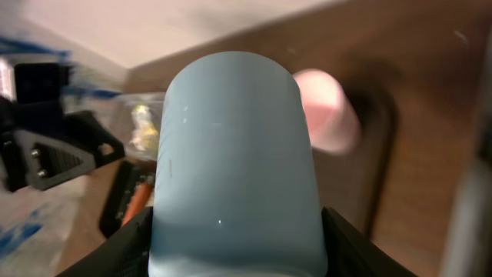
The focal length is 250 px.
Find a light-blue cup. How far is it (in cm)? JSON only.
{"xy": [238, 227], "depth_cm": 6.9}
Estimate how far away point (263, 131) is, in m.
0.09
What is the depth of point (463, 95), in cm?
23.8
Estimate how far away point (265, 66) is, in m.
0.10
